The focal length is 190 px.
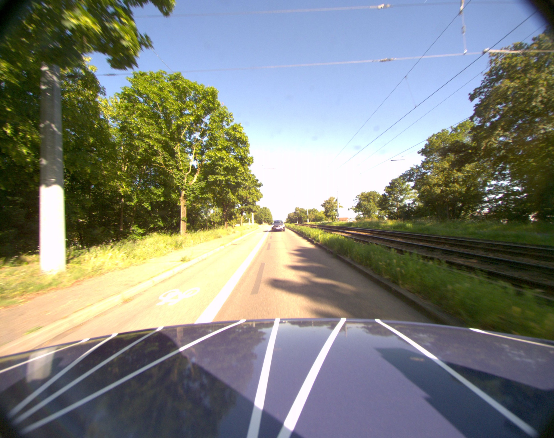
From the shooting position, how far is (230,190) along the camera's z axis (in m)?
17.0

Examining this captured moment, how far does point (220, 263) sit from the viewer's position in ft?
26.3

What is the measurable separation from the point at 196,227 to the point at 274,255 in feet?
80.2

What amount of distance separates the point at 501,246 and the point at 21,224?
2031cm

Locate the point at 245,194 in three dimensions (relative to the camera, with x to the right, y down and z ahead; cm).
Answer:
(-368, -304, 2223)

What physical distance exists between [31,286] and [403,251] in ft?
38.1

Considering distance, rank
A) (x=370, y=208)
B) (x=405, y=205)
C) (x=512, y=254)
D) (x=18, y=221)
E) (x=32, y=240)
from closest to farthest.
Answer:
(x=512, y=254) < (x=18, y=221) < (x=32, y=240) < (x=405, y=205) < (x=370, y=208)

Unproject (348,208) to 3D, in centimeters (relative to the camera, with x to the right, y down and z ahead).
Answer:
(2148, -393, 5956)

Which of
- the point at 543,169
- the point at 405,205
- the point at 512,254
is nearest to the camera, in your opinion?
the point at 512,254

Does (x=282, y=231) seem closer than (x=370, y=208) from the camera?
Yes

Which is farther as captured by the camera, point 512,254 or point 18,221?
point 18,221

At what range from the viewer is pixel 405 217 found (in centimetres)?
3717

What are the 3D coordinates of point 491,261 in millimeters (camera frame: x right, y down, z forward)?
(6618, 1247, 6033)

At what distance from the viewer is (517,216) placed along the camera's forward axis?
1977cm

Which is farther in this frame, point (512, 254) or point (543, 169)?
point (543, 169)

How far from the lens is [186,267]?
23.4 feet

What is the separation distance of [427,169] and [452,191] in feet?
17.3

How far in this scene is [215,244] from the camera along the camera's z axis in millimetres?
13531

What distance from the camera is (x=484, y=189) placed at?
25.6m

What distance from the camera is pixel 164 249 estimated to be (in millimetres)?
9783

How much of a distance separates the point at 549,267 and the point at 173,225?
24.1 meters

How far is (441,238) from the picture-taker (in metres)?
11.7

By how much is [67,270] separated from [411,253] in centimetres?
1216
